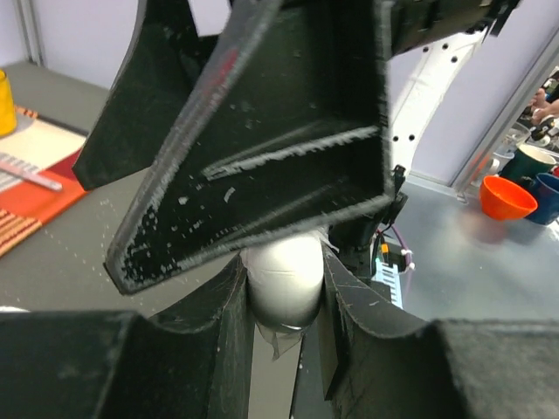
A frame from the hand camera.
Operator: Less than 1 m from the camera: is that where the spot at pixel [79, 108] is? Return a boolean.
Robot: True
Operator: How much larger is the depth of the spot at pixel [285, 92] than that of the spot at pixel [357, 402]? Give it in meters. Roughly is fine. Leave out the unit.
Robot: 0.02
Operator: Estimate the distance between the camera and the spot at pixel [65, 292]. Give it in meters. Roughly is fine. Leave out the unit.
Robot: 0.37
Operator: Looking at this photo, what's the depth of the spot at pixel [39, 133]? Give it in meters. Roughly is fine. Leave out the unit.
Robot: 0.55
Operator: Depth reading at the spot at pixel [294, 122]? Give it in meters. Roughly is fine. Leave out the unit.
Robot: 0.09
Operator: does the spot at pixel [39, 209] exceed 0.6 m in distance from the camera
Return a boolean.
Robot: False
